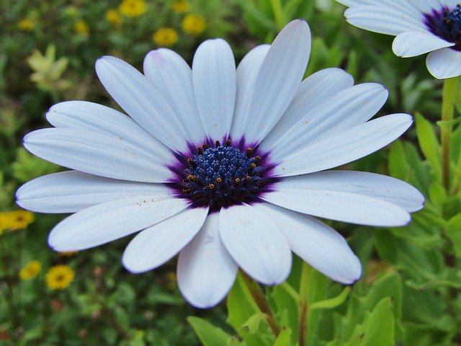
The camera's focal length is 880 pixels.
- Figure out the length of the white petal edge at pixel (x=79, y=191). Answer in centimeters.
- About 2.4 cm.
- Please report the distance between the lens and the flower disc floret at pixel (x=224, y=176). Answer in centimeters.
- Roughly 15.4 cm.
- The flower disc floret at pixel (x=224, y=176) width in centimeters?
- I'd estimate 1.5 cm.
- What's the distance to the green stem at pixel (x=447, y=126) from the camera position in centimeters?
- It's about 16.2 cm away.
